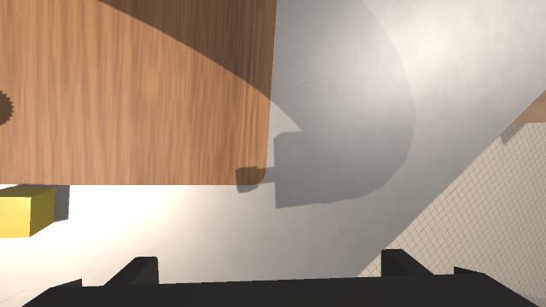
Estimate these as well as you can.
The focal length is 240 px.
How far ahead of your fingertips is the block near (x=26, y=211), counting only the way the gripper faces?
Approximately 6.5 cm.
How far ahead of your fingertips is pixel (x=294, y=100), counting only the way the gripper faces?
Approximately 14.1 cm.
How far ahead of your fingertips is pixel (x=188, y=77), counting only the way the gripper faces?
Approximately 11.3 cm.
